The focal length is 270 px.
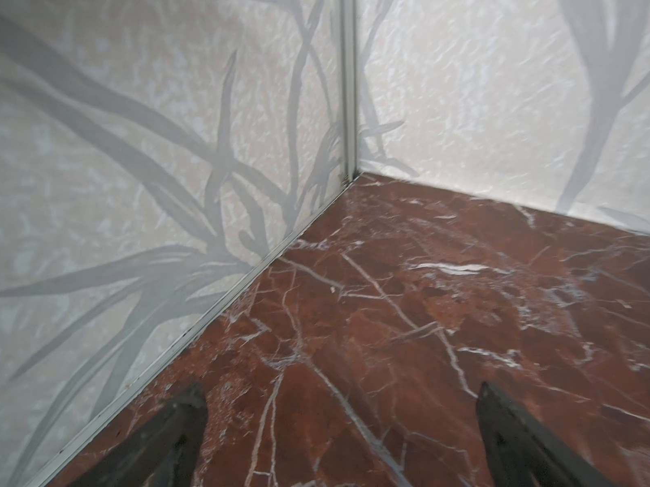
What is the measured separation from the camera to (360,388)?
0.248 m

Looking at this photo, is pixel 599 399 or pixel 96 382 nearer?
pixel 599 399

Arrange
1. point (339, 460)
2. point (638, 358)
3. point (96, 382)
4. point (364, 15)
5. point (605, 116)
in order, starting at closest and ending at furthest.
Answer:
1. point (339, 460)
2. point (638, 358)
3. point (96, 382)
4. point (605, 116)
5. point (364, 15)

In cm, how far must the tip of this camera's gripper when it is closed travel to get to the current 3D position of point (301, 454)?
16.2

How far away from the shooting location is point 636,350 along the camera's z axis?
0.246 m

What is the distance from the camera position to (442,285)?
0.325 m

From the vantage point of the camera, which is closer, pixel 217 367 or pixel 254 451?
pixel 254 451

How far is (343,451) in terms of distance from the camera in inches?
8.45

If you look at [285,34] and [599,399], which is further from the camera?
[285,34]

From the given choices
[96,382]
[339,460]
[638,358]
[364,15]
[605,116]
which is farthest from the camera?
[364,15]

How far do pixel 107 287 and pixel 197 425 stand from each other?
0.257 m

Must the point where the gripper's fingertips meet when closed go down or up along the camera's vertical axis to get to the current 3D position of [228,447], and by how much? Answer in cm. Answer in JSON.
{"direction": "down", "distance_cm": 10.3}

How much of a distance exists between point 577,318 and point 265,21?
1.593 feet

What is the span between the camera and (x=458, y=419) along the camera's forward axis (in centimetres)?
22.1

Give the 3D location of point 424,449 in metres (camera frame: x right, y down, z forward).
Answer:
(0.078, 0.150, 0.209)

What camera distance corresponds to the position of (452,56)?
413 millimetres

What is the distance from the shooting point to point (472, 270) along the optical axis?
0.338 metres

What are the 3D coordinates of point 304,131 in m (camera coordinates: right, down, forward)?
(-0.034, -0.177, 0.465)

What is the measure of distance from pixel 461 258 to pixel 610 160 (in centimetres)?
26.7

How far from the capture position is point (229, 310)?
326 mm

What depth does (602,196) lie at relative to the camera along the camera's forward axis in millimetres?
398

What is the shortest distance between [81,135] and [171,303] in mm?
186

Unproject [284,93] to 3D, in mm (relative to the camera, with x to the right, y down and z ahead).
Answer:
(-58, -208, 408)

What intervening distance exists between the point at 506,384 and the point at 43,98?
16.94 inches

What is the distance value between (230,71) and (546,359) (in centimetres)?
44.2

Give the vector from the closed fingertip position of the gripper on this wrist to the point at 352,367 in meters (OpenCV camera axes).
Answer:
(0.022, 0.061, 0.168)

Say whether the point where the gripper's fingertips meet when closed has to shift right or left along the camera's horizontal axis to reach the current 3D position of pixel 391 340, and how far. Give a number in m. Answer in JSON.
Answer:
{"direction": "right", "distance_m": 0.064}
